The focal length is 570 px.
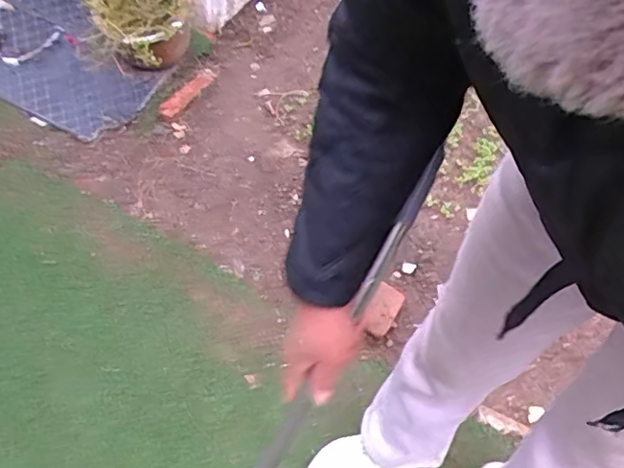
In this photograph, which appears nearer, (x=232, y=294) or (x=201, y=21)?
(x=232, y=294)

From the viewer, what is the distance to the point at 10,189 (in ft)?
4.994

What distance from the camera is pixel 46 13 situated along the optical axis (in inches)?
75.23

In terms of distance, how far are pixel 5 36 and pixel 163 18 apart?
2.161 feet

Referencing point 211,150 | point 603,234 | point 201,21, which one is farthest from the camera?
point 201,21

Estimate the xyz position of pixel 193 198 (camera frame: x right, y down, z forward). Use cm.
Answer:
(-31.1, -9.2, 150.3)

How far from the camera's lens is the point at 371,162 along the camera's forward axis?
1.542 ft

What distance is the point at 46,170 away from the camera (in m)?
1.565

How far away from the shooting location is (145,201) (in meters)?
1.488

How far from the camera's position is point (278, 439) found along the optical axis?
1.183 metres

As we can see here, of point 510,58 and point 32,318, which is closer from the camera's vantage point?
point 510,58

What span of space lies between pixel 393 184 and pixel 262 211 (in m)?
1.012

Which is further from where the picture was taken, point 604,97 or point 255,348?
point 255,348

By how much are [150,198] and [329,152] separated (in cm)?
110.1

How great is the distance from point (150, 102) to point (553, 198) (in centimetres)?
154.2

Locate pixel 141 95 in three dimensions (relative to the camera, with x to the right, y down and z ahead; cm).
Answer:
(-51.4, -41.7, 172.8)

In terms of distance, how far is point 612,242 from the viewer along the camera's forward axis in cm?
27.1

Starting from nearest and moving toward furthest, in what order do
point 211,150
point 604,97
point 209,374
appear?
point 604,97 → point 209,374 → point 211,150

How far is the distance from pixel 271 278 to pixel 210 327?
0.621 ft

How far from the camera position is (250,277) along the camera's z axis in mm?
1407

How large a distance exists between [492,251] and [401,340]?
0.736 meters

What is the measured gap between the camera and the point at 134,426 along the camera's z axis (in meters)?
1.178

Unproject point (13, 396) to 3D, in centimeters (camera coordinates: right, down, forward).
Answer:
(-61.5, 33.5, 118.4)
